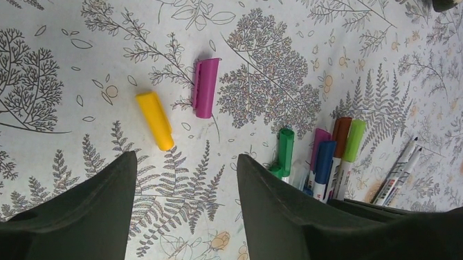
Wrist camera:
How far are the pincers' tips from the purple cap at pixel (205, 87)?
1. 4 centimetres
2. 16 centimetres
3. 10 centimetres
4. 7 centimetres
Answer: 4
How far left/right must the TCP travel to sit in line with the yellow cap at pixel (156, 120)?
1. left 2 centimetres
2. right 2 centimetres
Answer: 1
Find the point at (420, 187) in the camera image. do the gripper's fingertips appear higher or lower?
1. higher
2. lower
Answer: 1
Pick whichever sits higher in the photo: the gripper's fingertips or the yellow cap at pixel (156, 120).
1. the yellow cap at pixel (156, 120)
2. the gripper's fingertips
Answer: 1
